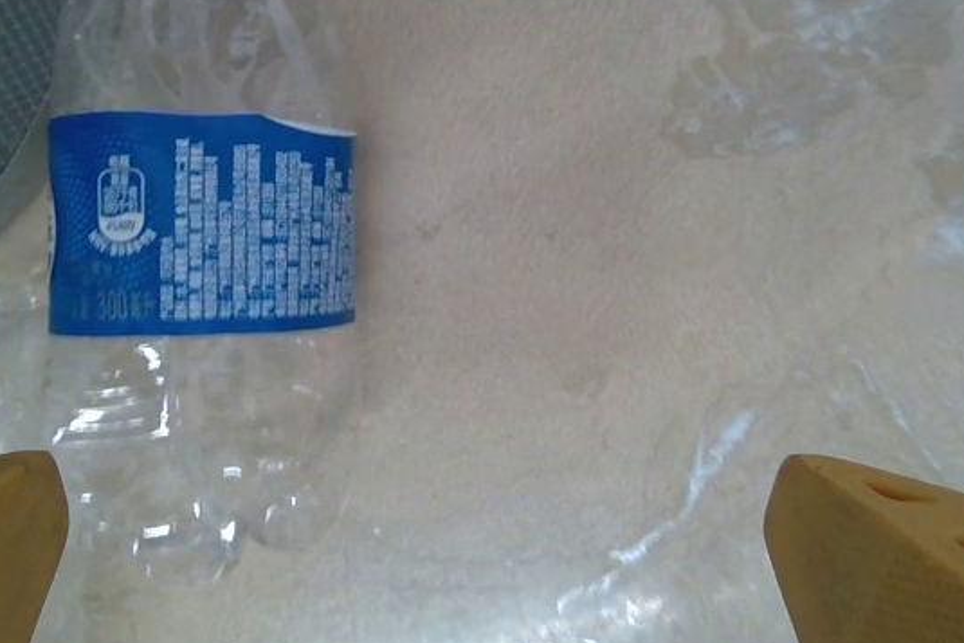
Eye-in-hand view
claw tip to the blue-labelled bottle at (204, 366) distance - 5.4cm
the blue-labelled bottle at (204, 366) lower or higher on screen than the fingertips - higher
